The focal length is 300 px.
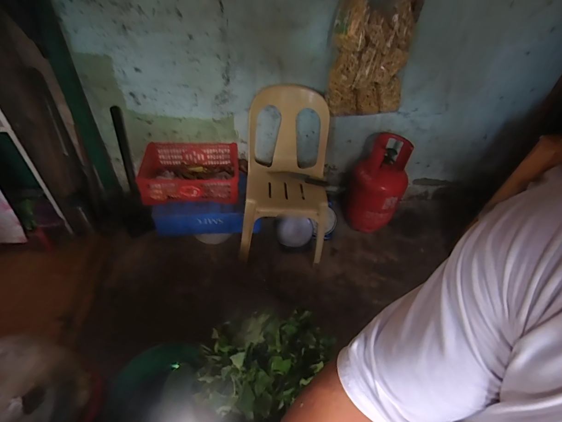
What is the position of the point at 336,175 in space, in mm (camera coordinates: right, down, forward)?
(326, -212, 1774)

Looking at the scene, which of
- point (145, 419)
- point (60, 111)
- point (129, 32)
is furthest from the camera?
point (60, 111)

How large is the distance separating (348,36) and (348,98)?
9.75 inches

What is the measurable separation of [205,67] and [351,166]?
0.92 m

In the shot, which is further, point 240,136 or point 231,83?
point 240,136

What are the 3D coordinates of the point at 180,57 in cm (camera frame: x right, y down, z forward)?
(-43.4, -66.0, 129.0)

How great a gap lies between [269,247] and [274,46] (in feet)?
3.12

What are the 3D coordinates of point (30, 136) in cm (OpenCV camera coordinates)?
(-101.4, -30.3, 121.3)

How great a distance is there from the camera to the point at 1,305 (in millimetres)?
1285

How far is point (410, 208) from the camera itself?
1.99 m

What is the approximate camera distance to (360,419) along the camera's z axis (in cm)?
28.9

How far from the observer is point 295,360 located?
81.3 centimetres

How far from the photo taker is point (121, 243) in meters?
1.54

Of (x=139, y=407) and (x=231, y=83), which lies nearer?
(x=139, y=407)

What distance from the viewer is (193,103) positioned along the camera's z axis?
4.690 ft

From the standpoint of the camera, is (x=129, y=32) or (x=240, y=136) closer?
(x=129, y=32)

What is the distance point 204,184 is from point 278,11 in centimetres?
77.9

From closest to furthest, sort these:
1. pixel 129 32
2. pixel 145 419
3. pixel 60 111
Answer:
pixel 145 419, pixel 129 32, pixel 60 111

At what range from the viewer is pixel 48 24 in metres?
1.12

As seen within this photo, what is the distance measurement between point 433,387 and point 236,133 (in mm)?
1462

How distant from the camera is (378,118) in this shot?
1495 mm

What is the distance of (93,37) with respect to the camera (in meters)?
1.19

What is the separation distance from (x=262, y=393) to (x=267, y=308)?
0.62 metres
